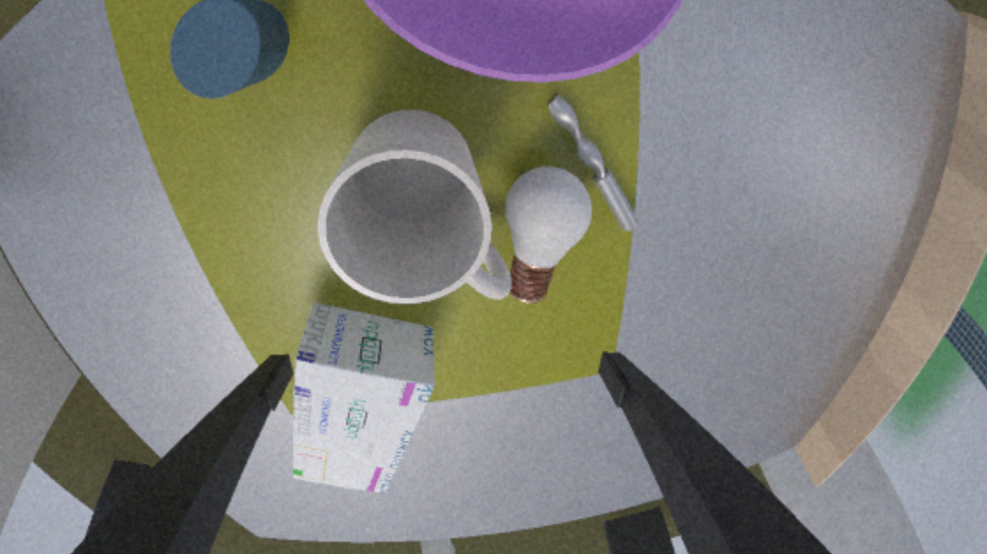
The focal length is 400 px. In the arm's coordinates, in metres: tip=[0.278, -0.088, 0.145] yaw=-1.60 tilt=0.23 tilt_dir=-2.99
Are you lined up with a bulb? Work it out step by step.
Bulb: pixel (544, 226)
Going straight down, the gripper lands at: (435, 191)
Error right in the image ≈ 0.053 m
Error up in the image ≈ -0.001 m
Image right, in the arm's axes = (cos(yaw), sin(yaw)) = (cos(-1.60), sin(-1.60)) = (-0.029, -1.000)
Image up, in the arm's axes = (-sin(yaw), cos(yaw)) = (1.000, -0.029)
Move = error right * image right + error up * image up = 0.053 * (-0.029, -1.000) + (-0.001) * (1.000, -0.029) = (-0.003, -0.053) m
Goal = tip + move = (0.278, -0.088) + (-0.003, -0.053) = (0.275, -0.141) m
Distance to move = sqrt((-0.003)^2 + (-0.053)^2) = 0.053 m
Lined up (within 0.02 m)? 0.053 >= 0.02, so no
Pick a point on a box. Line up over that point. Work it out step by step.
Box: pixel (357, 396)
Going straight down, the gripper lands at: (435, 191)
Error right in the image ≈ -0.053 m
Error up in the image ≈ -0.114 m
Image right, in the arm's axes = (cos(yaw), sin(yaw)) = (cos(-1.60), sin(-1.60)) = (-0.029, -1.000)
Image up, in the arm's axes = (-sin(yaw), cos(yaw)) = (1.000, -0.029)
Move = error right * image right + error up * image up = -0.053 * (-0.029, -1.000) + (-0.114) * (1.000, -0.029) = (-0.112, 0.056) m
Goal = tip + move = (0.278, -0.088) + (-0.112, 0.056) = (0.166, -0.032) m
Distance to move = sqrt((-0.112)^2 + 0.056^2) = 0.125 m
Lined up to begin with (within 0.02 m)? 0.125 >= 0.02, so no
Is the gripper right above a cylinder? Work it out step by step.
Cylinder: pixel (228, 44)
Going straight down, the gripper lands at: (435, 191)
Error right in the image ≈ -0.090 m
Error up in the image ≈ 0.093 m
Image right, in the arm's axes = (cos(yaw), sin(yaw)) = (cos(-1.60), sin(-1.60)) = (-0.029, -1.000)
Image up, in the arm's axes = (-sin(yaw), cos(yaw)) = (1.000, -0.029)
Move = error right * image right + error up * image up = -0.090 * (-0.029, -1.000) + 0.093 * (1.000, -0.029) = (0.096, 0.087) m
Goal = tip + move = (0.278, -0.088) + (0.096, 0.087) = (0.374, -0.001) m
Distance to move = sqrt(0.096^2 + 0.087^2) = 0.130 m
Lined up (within 0.02 m)? 0.130 >= 0.02, so no
